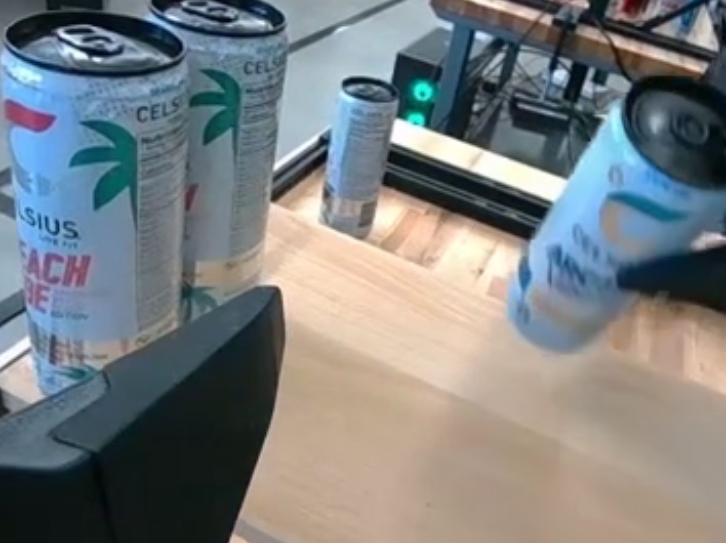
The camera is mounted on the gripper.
Operator: Would you say the Arctic can at x=669, y=164 is less than 8 centimeters from the gripper's fingertips? Return a boolean.
Robot: false
